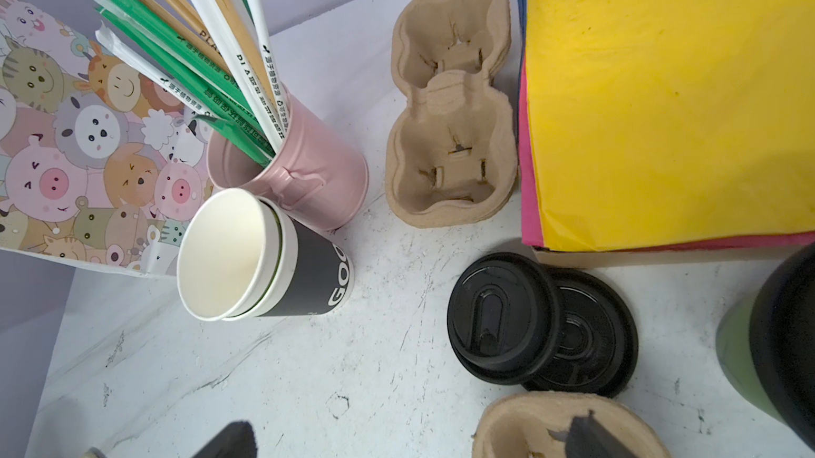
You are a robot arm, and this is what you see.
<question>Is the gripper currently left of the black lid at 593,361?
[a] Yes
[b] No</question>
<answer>a</answer>
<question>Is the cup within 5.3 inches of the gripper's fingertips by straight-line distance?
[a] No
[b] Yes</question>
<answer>a</answer>
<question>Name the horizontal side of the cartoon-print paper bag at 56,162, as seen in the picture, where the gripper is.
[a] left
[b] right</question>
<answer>b</answer>
